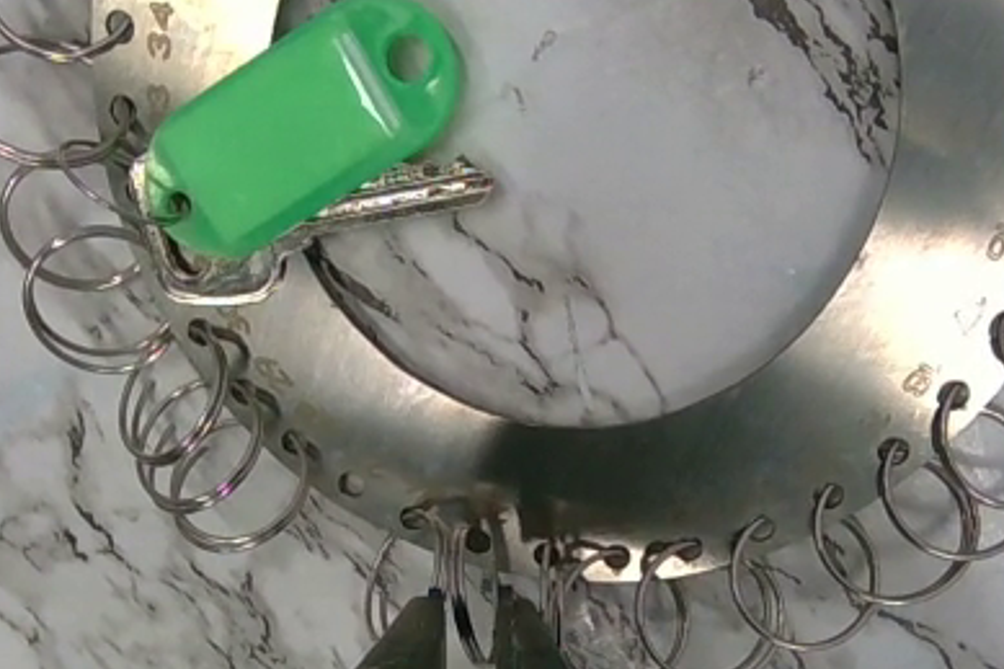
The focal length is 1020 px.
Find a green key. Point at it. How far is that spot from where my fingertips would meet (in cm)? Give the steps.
Where the fingertips would meet: pixel (471, 617), depth ≈ 14.9 cm
Green key: pixel (354, 91), depth ≈ 13.7 cm
Forward = object depth − fingertip depth = 13.7 − 14.9 = -1.2 cm
Right of the fingertips ≈ -1.5 cm
Down from the fingertips ≈ -7.3 cm
Straight-line distance = √(forward² + right² + down²) = √((-1.2)² + (-1.5)² + (-7.3)²) = 7.5 cm
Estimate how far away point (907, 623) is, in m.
0.162
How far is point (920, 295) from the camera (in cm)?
14.0
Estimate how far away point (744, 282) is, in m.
0.146
